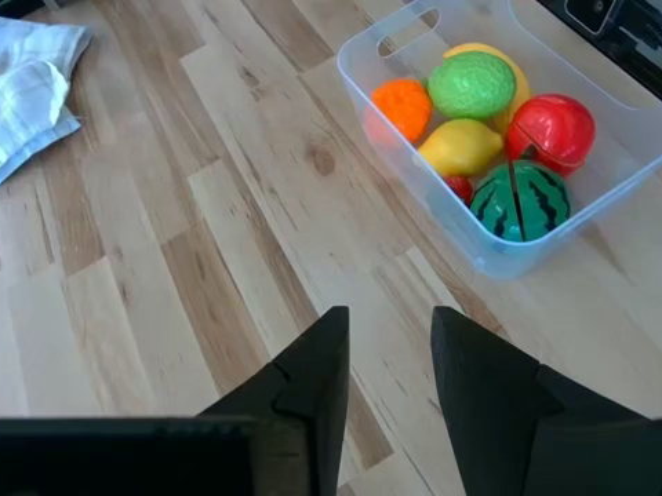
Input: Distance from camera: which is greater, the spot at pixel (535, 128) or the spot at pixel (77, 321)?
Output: the spot at pixel (77, 321)
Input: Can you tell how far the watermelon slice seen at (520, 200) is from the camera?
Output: 10.6 in
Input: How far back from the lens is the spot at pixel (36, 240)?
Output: 15.9 in
